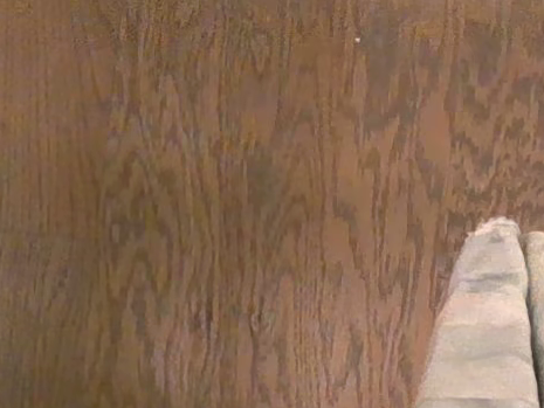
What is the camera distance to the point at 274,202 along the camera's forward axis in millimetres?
615

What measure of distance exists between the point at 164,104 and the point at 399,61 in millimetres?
189

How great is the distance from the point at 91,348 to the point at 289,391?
16.1 cm

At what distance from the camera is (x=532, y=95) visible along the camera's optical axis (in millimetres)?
580

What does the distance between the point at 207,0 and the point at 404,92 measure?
171 mm

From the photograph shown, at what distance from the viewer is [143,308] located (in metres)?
0.630

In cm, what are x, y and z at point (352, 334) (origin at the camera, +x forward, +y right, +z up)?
(59.3, 6.4, -10.4)

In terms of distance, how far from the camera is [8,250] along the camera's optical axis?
0.656 m

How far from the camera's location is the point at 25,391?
25.32 inches

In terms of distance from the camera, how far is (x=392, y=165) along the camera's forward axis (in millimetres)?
599

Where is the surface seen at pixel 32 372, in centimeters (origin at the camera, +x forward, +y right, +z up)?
(64.3, -18.6, -13.7)

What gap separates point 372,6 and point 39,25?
26.3 cm

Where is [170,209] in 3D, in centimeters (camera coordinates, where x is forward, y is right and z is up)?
(63.2, -7.6, -0.7)

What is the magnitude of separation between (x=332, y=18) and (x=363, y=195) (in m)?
0.143

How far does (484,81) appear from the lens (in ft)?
1.933

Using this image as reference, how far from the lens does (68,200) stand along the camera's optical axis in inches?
25.57

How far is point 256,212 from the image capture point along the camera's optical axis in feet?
2.027

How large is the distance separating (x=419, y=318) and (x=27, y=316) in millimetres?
312
